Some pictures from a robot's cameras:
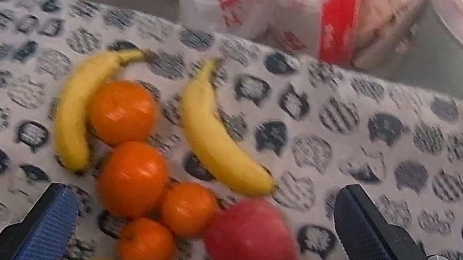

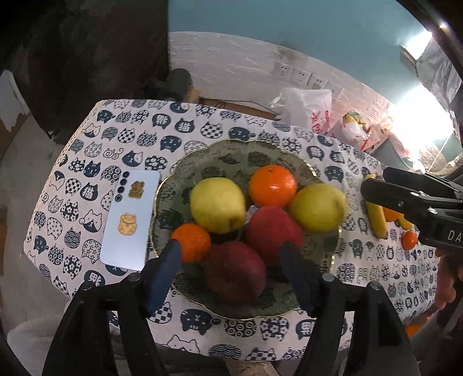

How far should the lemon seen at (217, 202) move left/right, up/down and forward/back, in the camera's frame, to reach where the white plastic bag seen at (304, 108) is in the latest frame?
0.316 m to the right; 0.360 m up; 0.411 m forward
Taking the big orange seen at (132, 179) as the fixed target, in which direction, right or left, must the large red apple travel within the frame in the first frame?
left
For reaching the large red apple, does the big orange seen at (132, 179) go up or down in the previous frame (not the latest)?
down
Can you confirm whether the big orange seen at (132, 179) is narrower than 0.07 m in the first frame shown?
yes
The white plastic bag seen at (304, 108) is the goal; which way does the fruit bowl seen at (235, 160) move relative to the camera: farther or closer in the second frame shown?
farther
